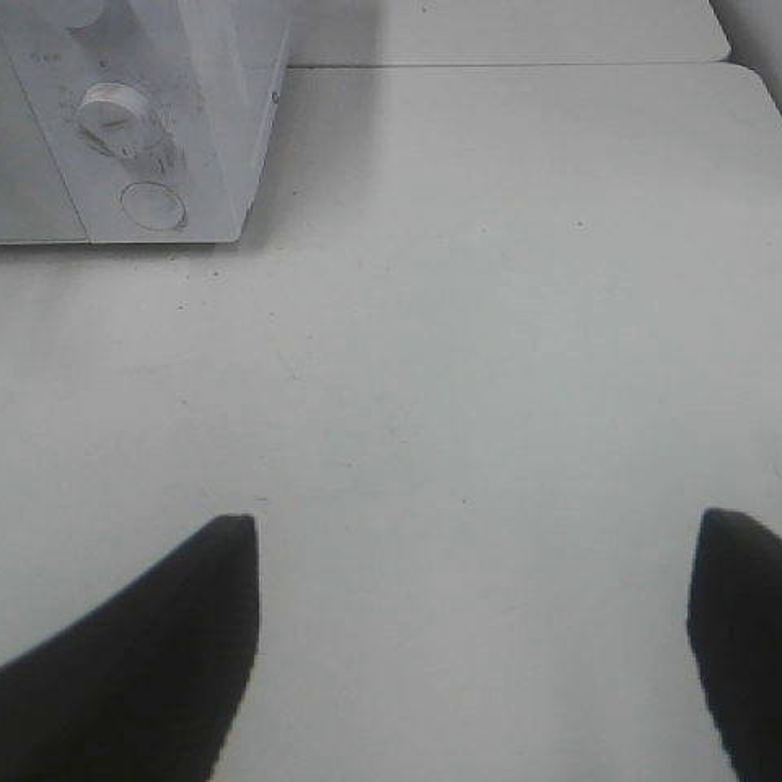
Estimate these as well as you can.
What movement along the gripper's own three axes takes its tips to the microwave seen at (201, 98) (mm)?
Approximately 140 mm to the left, 46 mm up and 366 mm forward.
